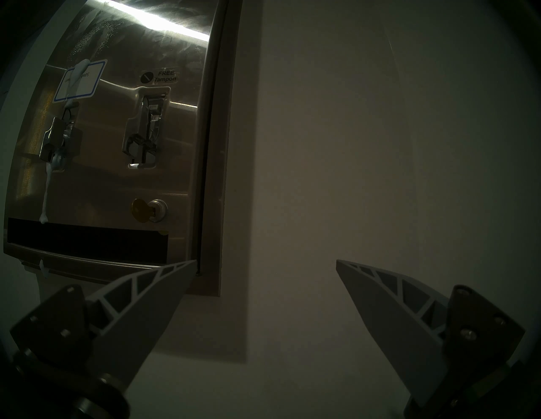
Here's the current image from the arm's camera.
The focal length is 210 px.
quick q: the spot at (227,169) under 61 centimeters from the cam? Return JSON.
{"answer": true}
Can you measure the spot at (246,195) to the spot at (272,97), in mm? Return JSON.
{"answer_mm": 139}
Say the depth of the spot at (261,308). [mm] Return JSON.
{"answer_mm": 232}
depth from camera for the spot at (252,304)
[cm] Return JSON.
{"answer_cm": 23.3}
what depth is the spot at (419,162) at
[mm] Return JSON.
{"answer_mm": 260}
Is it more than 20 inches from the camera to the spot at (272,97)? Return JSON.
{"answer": false}
